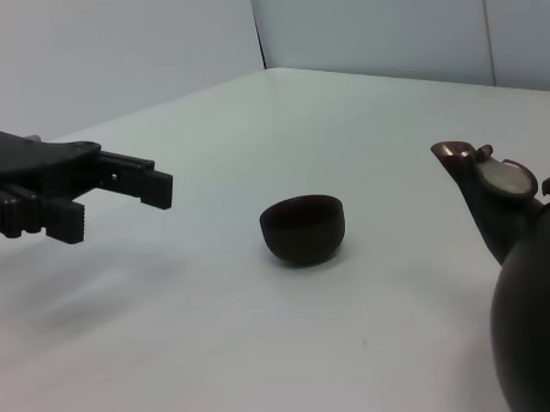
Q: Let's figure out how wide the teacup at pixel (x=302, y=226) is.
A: 1.9in.
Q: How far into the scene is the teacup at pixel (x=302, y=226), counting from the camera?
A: 16.7in.
